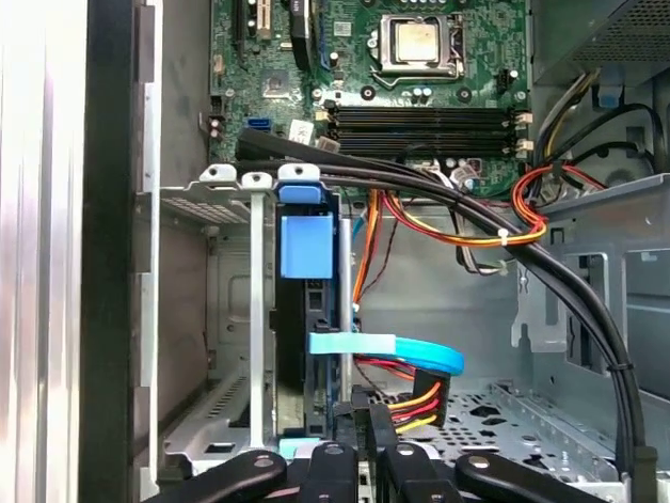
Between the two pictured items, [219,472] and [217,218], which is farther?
[217,218]

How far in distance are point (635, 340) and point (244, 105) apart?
0.32 m

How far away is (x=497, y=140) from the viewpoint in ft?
1.04

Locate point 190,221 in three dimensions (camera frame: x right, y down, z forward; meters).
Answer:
(-0.094, -0.019, 0.275)

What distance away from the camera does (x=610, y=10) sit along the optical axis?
0.801 feet

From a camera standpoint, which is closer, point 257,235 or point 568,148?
point 257,235

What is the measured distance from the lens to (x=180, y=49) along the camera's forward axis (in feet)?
0.86

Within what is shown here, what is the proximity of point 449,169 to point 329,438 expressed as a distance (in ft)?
0.70

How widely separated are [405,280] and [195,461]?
0.21m

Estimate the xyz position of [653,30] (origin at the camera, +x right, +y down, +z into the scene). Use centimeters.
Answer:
(19.8, -13.7, 26.1)

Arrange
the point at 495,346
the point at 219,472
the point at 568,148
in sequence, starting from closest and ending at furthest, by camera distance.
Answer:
the point at 219,472 → the point at 568,148 → the point at 495,346

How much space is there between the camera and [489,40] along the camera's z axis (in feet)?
1.07

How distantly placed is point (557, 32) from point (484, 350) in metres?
0.24

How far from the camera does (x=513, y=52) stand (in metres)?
0.33

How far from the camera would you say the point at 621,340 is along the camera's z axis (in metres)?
0.20

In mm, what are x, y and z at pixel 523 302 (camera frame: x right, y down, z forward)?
(124, 34, 276)

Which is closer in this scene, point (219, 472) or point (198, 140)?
point (219, 472)

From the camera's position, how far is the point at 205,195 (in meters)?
0.20

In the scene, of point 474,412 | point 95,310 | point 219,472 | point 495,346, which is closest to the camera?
point 219,472

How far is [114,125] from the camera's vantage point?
161 millimetres

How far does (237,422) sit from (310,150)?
15.5 cm

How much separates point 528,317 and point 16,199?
0.39m

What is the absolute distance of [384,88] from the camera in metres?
0.32
